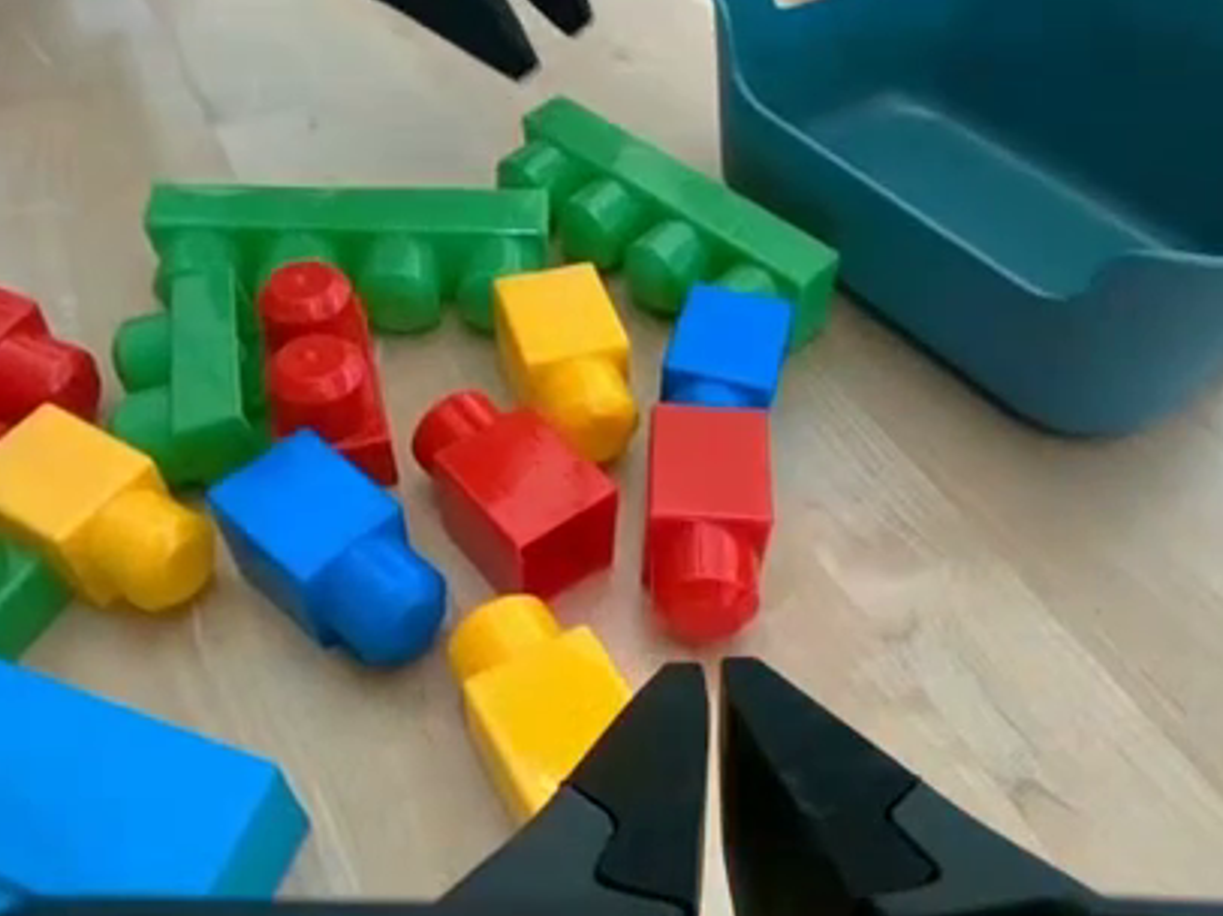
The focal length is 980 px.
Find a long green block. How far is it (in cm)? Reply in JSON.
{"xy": [652, 218], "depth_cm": 32.1}
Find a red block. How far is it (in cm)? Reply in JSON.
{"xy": [525, 492], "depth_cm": 24.1}
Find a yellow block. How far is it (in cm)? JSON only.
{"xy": [61, 486], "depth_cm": 23.6}
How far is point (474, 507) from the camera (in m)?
0.242
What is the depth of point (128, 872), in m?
0.181
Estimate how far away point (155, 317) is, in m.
0.277
